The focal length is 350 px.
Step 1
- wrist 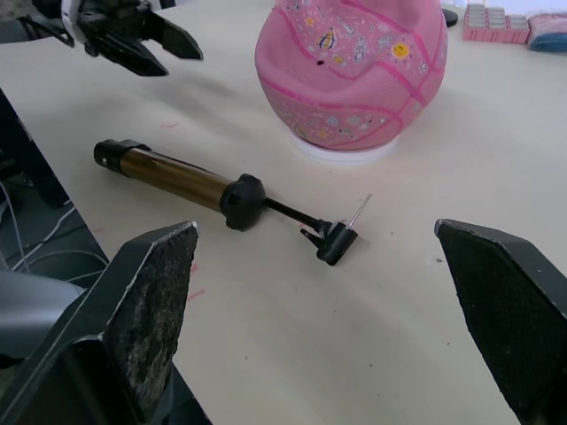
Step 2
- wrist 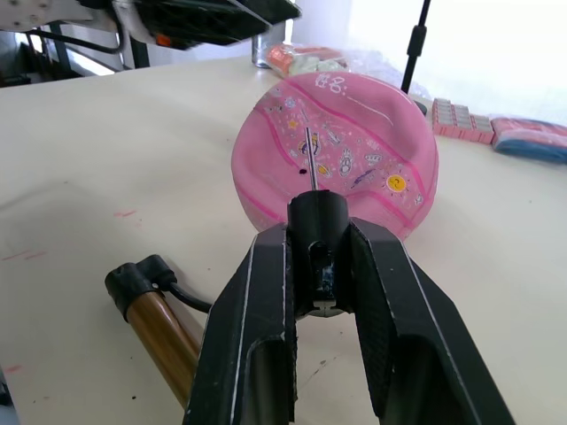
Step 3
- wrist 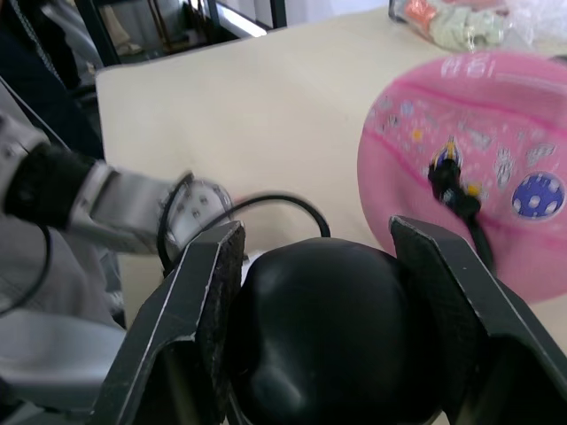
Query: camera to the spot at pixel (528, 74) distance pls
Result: Approximately 20.2 cm.
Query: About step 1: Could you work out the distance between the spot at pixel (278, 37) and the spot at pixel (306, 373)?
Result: Approximately 28.3 cm.
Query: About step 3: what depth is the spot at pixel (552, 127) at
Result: Approximately 19.1 cm.
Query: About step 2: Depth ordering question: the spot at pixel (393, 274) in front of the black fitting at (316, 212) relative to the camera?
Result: Yes.
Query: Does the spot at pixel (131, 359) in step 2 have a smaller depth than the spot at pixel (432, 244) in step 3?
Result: No.
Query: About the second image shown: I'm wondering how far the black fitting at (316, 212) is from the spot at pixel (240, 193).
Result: Approximately 18.5 cm.
